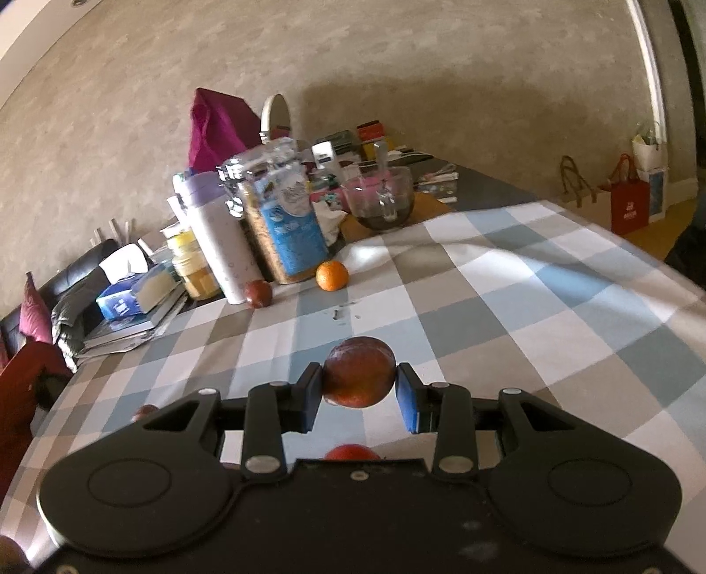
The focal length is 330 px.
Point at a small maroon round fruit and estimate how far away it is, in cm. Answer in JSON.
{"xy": [258, 292], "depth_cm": 40.1}
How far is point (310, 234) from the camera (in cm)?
43.2
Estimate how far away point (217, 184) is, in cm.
39.2
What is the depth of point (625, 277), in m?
0.24
